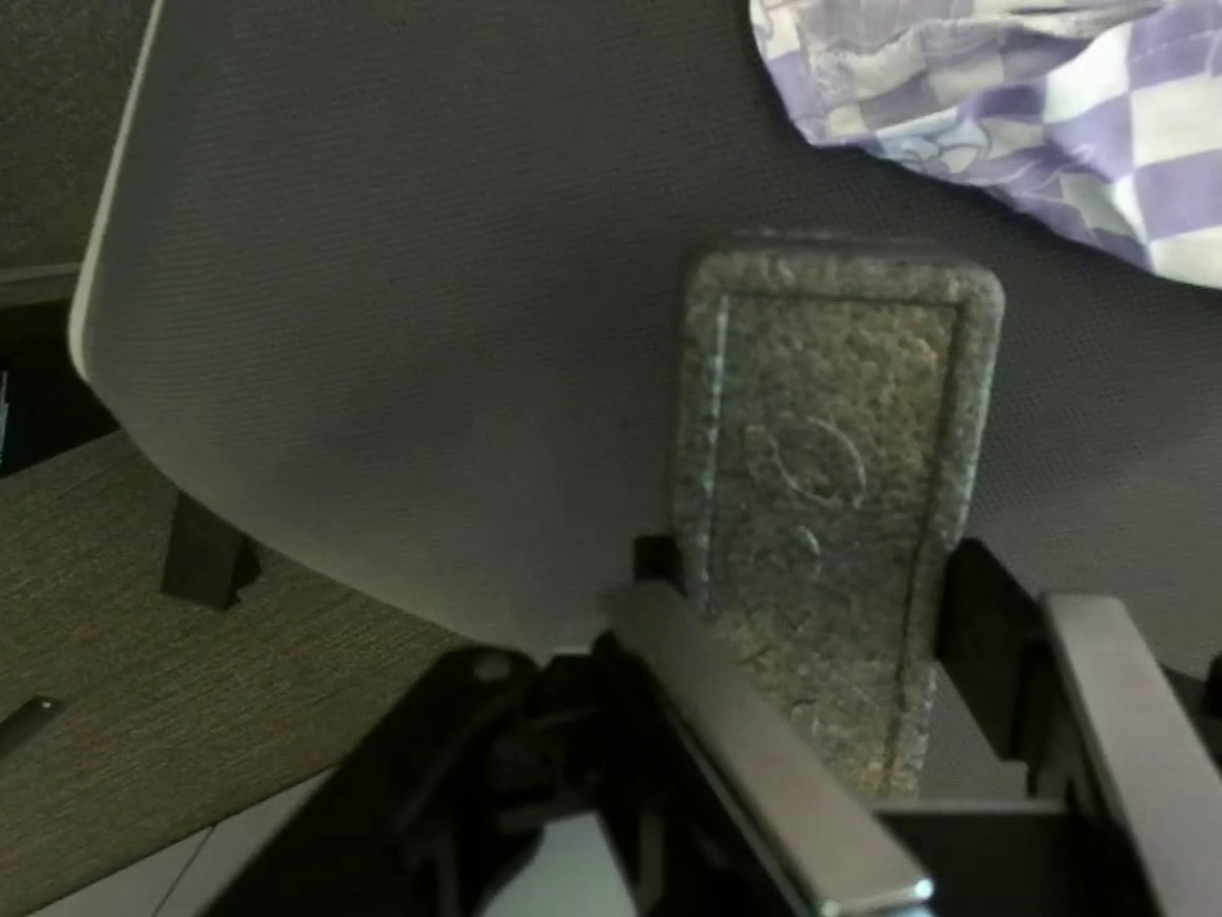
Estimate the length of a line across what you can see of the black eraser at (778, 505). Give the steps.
Real span ≈ 5.1 cm
Edge pixels: (670, 486), (961, 537)
Span in the image = sqrt((961 - 670)^2 + (537 - 486)^2) = 295 px
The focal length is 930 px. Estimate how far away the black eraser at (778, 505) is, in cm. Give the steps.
Distance from the camera = focal length * real span / span in the image = 930 * 5.1 / 295 = 16.1 cm
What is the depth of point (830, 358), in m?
0.157
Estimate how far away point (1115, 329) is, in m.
0.203
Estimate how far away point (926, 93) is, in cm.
17.6
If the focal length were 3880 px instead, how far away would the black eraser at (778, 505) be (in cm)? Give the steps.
Distance from the camera = focal length * real span / span in the image = 3880 * 5.1 / 295 = 67.1 cm
